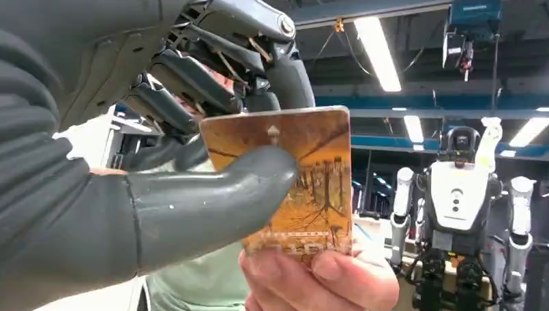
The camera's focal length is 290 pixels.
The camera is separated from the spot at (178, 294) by 70 centimeters.
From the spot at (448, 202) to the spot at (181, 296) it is 149 centimeters.
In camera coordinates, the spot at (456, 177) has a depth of 161 centimeters.
